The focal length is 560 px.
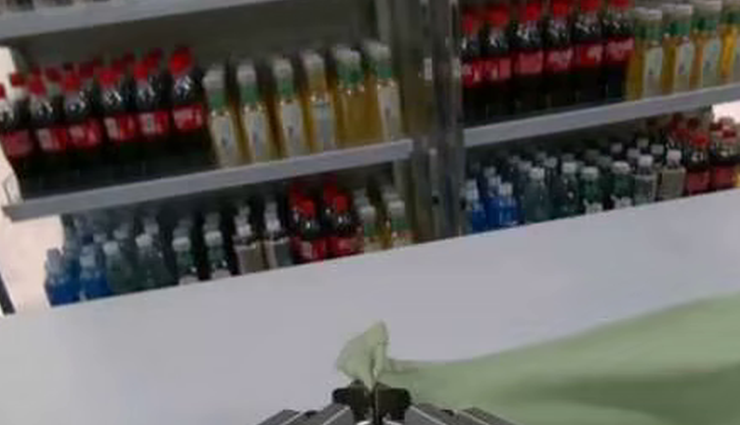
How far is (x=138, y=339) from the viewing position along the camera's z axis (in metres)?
0.443

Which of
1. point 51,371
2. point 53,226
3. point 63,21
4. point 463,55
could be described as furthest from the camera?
point 53,226

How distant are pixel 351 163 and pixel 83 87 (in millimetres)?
571

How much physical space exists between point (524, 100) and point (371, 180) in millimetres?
414

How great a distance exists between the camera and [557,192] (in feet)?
4.496

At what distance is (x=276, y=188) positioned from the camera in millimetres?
1420

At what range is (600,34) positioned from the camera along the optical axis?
4.223 ft

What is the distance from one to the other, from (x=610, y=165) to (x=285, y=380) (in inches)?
48.76

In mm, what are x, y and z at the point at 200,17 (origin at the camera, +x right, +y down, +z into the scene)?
(-415, -472, 1380)

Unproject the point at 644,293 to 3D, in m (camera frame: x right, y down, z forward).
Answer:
(0.213, 0.064, 0.442)

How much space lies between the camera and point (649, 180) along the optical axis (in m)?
1.383

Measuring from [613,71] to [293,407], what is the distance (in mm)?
1229

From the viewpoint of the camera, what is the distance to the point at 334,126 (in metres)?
1.223

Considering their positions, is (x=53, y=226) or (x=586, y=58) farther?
(x=53, y=226)

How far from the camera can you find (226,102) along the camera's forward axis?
1.170m

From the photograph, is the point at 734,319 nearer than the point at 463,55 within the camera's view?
Yes

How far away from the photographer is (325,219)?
1293 mm

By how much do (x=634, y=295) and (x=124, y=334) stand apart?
1.360 ft

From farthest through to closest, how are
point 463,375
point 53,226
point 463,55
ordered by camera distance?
point 53,226
point 463,55
point 463,375

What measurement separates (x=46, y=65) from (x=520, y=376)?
142.4 centimetres

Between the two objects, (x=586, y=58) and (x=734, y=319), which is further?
(x=586, y=58)

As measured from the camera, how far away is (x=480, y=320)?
1.400ft

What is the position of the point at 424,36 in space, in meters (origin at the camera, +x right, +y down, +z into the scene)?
(0.101, -0.334, 1.107)
